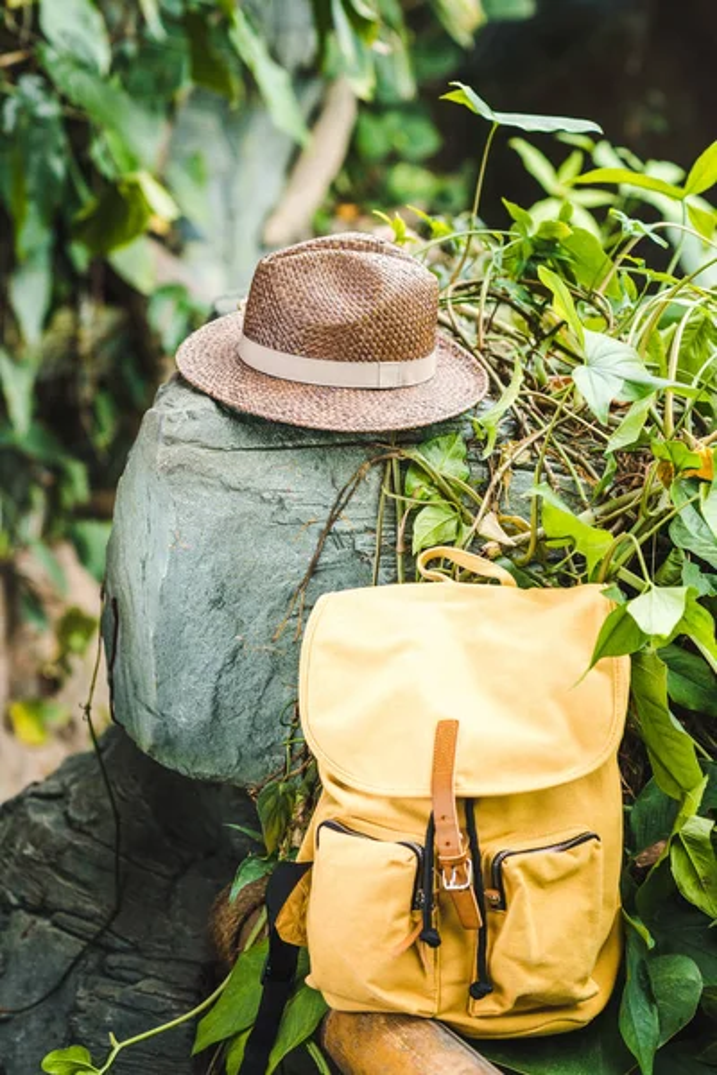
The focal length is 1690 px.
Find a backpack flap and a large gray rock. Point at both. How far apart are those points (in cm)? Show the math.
Backpack flap: at (465, 683), depth ≈ 146.8 cm
Large gray rock: at (226, 577), depth ≈ 170.8 cm
Gap across the image ≈ 24.2 cm
Depth gap = 170.8 - 146.8 = 24.0 cm
Straight-line distance = sqrt(gap across the image^2 + depth gap^2) = sqrt(24.2^2 + 24.0^2) = 34.1 cm
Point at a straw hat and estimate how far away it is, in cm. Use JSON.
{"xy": [336, 341], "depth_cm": 165.7}
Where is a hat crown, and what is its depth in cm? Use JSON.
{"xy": [343, 301], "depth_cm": 164.8}
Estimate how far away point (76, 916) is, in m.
1.990
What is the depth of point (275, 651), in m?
1.720
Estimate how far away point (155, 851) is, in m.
2.082
